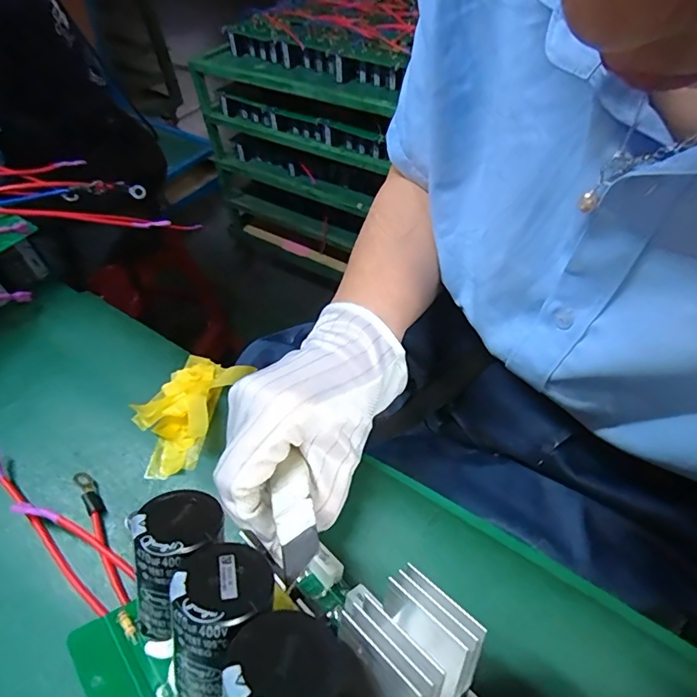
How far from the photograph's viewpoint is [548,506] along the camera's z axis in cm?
34.0

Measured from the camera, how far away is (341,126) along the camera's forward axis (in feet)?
3.363

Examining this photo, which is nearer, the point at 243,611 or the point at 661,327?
the point at 243,611

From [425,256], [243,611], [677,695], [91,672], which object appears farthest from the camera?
[425,256]

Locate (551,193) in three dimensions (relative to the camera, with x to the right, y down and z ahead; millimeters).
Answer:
(112, -85, 263)

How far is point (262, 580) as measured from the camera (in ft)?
0.545

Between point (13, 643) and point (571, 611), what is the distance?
274mm

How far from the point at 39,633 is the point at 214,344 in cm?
105.2

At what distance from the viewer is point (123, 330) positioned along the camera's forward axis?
14.42 inches

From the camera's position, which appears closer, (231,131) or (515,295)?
(515,295)

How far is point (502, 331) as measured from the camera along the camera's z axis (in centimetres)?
31.3

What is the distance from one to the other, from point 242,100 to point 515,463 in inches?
44.67

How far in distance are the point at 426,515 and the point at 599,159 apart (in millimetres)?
198

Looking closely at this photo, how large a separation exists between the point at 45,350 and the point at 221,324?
885 millimetres

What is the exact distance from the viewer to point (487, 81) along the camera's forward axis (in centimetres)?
27.5

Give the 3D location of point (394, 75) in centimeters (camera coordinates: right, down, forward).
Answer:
(9.2, -54.3, 94.5)

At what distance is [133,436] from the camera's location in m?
0.310

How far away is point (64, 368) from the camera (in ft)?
1.148

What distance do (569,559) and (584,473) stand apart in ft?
0.195

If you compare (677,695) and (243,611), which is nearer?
(243,611)

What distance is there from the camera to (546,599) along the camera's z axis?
9.25 inches

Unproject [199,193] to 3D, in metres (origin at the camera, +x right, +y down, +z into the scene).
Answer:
(-0.474, -0.491, 1.509)

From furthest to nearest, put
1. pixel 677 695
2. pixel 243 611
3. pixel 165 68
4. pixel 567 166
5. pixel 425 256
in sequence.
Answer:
pixel 165 68 → pixel 425 256 → pixel 567 166 → pixel 677 695 → pixel 243 611
